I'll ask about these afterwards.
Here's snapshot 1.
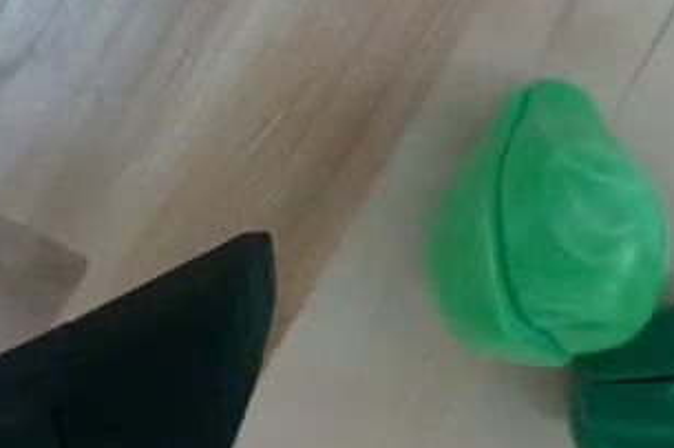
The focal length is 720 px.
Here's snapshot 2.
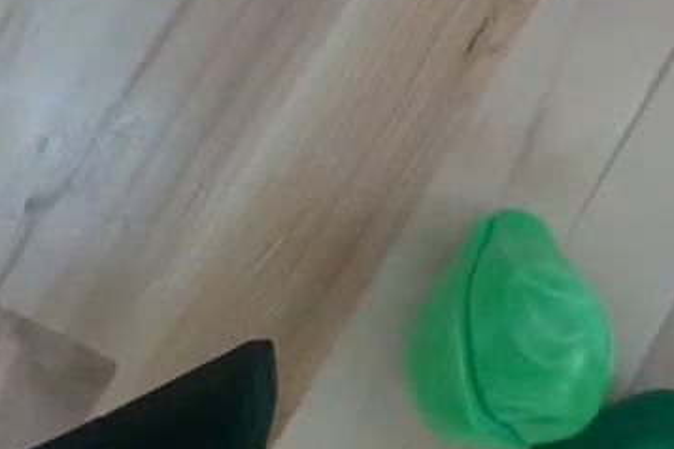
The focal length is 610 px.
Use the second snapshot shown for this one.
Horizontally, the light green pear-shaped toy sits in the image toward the right.
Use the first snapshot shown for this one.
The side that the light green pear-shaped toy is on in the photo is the right.
